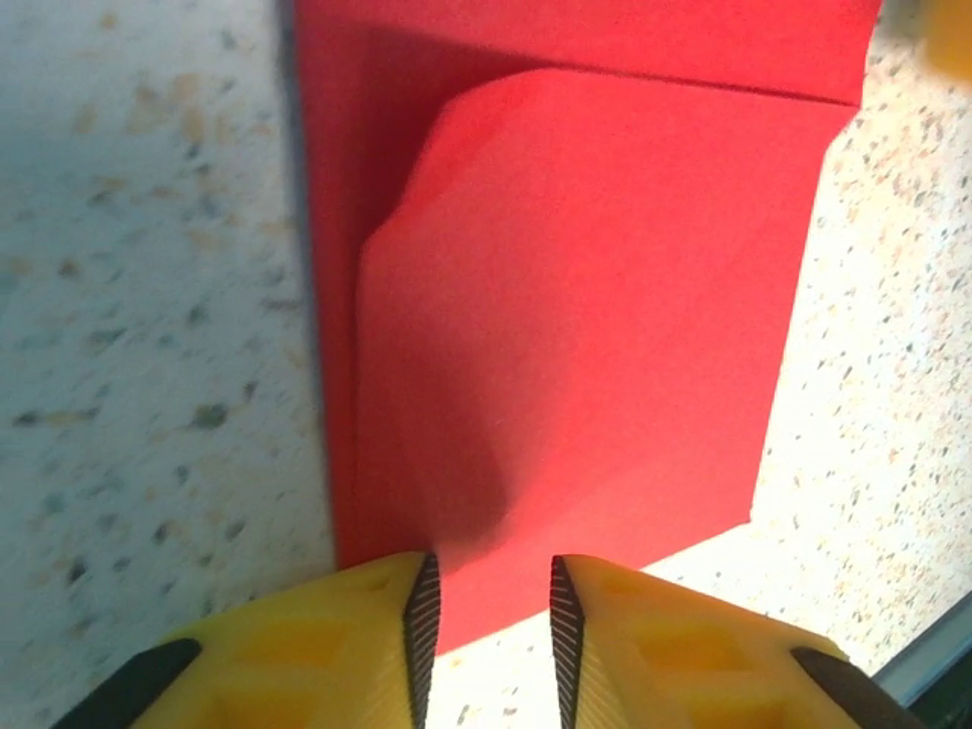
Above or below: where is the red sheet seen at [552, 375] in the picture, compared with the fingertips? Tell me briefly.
The red sheet seen at [552, 375] appears above the fingertips in the picture.
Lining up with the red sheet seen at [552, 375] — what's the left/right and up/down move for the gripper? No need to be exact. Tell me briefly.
Move 0.01 m right and 0.03 m up to align with the red sheet seen at [552, 375].
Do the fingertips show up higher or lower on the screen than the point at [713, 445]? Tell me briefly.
In the photo, the fingertips appear lower than the point at [713, 445].
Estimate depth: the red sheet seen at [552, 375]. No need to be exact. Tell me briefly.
The camera is 0.09 m from the red sheet seen at [552, 375].
